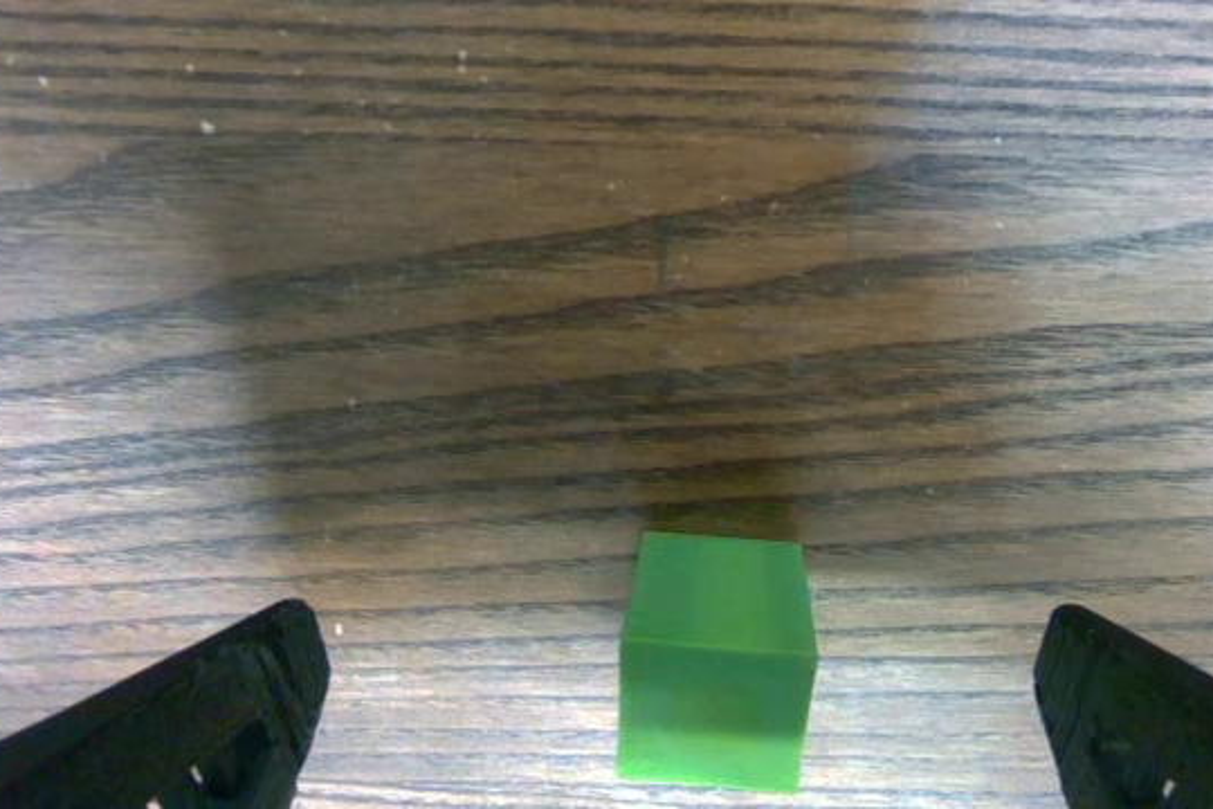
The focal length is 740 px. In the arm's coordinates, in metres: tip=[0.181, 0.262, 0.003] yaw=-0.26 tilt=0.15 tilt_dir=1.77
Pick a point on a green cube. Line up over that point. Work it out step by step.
Green cube: at (719, 659)
Going straight down, the gripper lands at: (684, 638)
Error right in the image: about 0.005 m
Error up in the image: about 0.000 m
Image right, in the arm's axes = (cos(yaw), sin(yaw)) = (cos(-0.26), sin(-0.26)) = (0.966, -0.257)
Image up, in the arm's axes = (-sin(yaw), cos(yaw)) = (0.257, 0.966)
Move = error right * image right + error up * image up = 0.005 * (0.966, -0.257) + 0.000 * (0.257, 0.966) = (0.005, -0.001) m
New position = tip + move = (0.181, 0.262) + (0.005, -0.001) = (0.186, 0.261) m
Distance to move = sqrt(0.005^2 + (-0.001)^2) = 0.005 m
Lined up before the move (within 0.02 m)? 0.005 < 0.02, so yes
